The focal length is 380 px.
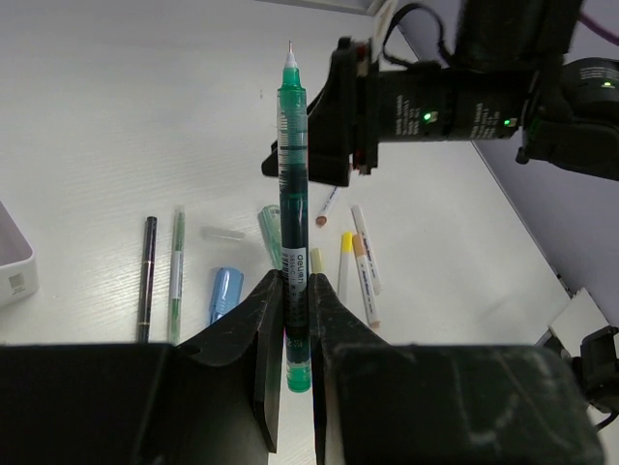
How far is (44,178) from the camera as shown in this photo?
34.1cm

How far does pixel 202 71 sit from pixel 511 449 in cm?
54.3

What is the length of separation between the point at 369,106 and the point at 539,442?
0.883ft

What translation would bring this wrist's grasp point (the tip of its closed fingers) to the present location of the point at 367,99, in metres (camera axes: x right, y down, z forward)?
(0.045, -0.116, 0.121)

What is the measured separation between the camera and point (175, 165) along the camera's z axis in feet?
1.358

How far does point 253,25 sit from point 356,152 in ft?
1.347

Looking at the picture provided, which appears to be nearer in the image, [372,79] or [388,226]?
[372,79]

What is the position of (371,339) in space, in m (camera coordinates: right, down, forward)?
(0.013, 0.022, 0.080)

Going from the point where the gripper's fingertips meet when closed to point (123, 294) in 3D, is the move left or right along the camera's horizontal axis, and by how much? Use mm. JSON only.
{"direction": "left", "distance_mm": 162}

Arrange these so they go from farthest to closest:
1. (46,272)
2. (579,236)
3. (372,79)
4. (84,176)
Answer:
(579,236), (84,176), (46,272), (372,79)

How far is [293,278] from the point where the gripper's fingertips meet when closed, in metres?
0.020

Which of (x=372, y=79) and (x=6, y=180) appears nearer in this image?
(x=372, y=79)

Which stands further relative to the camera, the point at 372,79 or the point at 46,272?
the point at 46,272

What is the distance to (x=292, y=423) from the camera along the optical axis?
14.17 inches

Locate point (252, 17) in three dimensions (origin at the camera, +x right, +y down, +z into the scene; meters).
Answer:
(-0.094, -0.348, 0.594)

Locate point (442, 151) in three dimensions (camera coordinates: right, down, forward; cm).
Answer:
(24.5, -16.2, 71.0)

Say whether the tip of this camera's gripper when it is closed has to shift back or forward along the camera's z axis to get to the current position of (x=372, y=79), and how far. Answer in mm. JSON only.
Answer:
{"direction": "forward", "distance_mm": 113}

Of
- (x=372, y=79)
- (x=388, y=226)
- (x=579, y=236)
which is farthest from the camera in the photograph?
(x=579, y=236)

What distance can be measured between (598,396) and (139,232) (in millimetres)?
571

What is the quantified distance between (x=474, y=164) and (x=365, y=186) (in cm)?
32.0

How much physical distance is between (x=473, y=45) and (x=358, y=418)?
0.267m

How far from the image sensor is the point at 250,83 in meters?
0.528

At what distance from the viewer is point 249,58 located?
548 millimetres

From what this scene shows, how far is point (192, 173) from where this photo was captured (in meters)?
0.420

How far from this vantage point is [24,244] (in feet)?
0.851

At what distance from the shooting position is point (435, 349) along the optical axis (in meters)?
0.034

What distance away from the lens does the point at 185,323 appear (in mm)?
350
